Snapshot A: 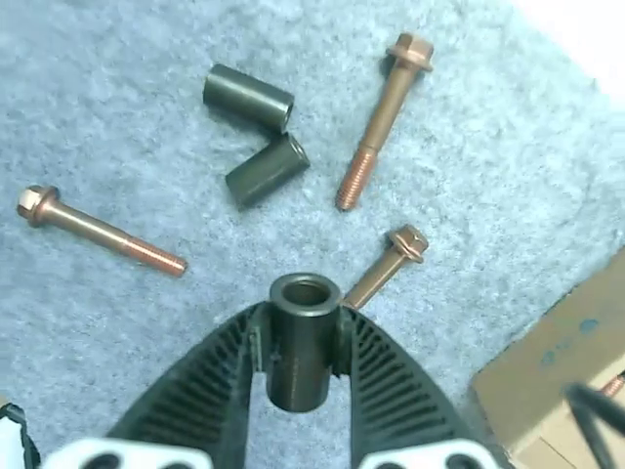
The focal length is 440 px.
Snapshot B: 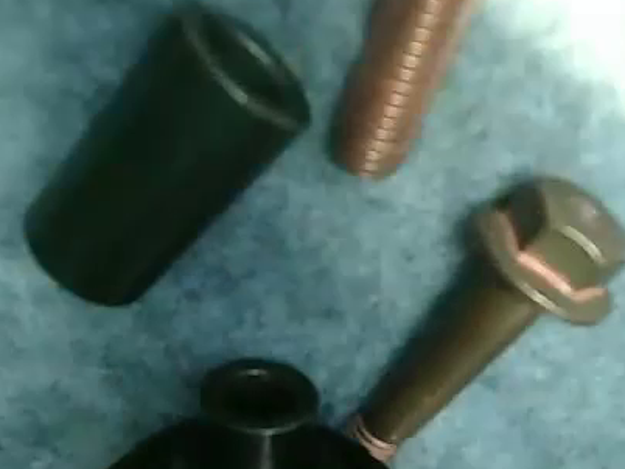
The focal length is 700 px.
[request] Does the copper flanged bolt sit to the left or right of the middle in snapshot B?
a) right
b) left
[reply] a
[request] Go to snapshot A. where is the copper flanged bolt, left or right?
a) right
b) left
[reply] a
